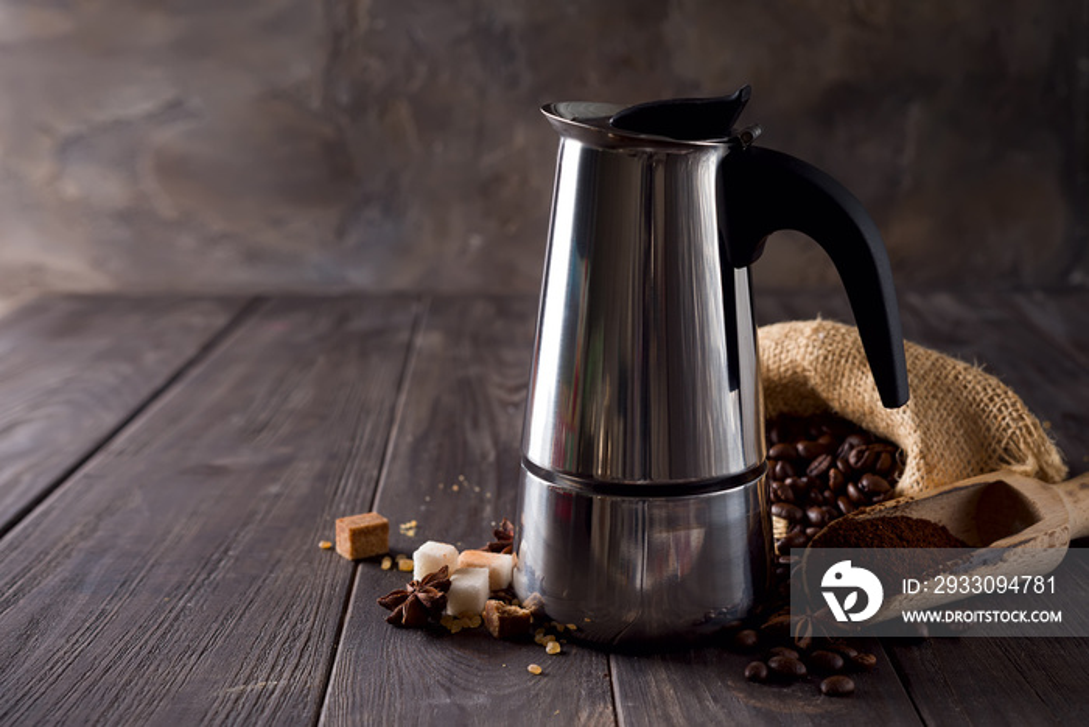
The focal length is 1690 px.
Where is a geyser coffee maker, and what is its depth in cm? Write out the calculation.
Location: (669, 363)
Edge pixels: (623, 639), (711, 101)
Size in the image = √((711 − 623)² + (639 − 101)²) = 545 px
True size ≈ 18.6 cm
Distance = focal length × true size ÷ size in the image = 1690 × 18.6 ÷ 545 = 57.7 cm
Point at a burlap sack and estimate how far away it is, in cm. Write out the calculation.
Location: (934, 411)
Edge pixels: (759, 349), (1064, 467)
Size in the image = √((1064 − 759)² + (467 − 349)²) = 327 px
True size ≈ 14.2 cm
Distance = focal length × true size ÷ size in the image = 1690 × 14.2 ÷ 327 = 73.4 cm
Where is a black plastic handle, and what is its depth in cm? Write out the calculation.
Location: (834, 231)
Edge pixels: (738, 150), (906, 402)
Size in the image = √((906 − 738)² + (402 − 150)²) = 303 px
True size ≈ 10.1 cm
Distance = focal length × true size ÷ size in the image = 1690 × 10.1 ÷ 303 = 56.3 cm
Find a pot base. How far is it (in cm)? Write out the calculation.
Location: (641, 558)
Edge pixels: (517, 551), (769, 564)
Size in the image = √((769 − 517)² + (564 − 551)²) = 252 px
True size ≈ 8.8 cm
Distance = focal length × true size ÷ size in the image = 1690 × 8.8 ÷ 252 = 59.0 cm
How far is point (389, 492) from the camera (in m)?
0.754
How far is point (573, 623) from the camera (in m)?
0.596
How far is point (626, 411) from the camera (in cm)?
57.6
